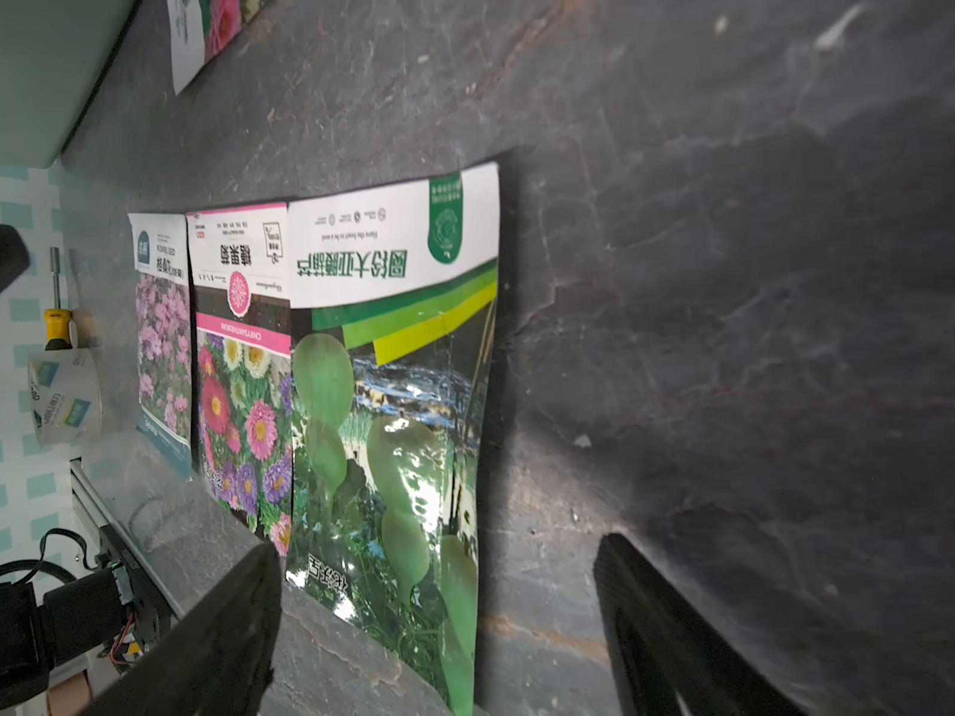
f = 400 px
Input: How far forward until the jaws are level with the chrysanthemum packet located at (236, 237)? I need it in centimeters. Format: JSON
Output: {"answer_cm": 16.1}
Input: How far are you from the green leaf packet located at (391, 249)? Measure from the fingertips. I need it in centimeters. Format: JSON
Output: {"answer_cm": 10.2}
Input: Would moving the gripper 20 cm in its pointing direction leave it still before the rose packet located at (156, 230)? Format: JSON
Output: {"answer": true}
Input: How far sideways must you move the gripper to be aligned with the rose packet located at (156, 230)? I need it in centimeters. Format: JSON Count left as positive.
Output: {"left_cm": 20.9}
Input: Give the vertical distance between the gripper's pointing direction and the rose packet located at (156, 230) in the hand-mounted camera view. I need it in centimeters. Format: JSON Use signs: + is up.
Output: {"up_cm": 2.8}
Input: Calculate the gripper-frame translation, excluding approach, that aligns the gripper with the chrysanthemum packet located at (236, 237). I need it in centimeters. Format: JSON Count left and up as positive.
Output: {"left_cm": 11.2, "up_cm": 3.9}
